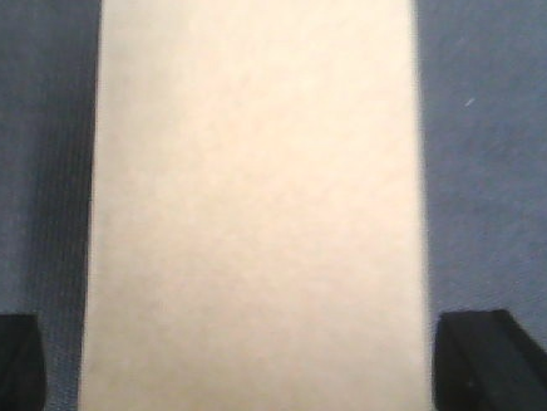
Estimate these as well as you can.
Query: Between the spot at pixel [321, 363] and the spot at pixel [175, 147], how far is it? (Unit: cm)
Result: 4.6cm.
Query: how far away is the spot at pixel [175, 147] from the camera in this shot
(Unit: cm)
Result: 11.3cm.
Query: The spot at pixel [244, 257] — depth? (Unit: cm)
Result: 10.9cm.
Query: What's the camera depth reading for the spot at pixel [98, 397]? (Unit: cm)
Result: 10.4cm.
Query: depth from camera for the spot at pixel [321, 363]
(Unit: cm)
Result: 10.6cm.
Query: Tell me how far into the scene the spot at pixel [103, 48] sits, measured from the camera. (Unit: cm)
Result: 11.7cm.
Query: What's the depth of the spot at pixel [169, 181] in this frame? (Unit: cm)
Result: 11.2cm.
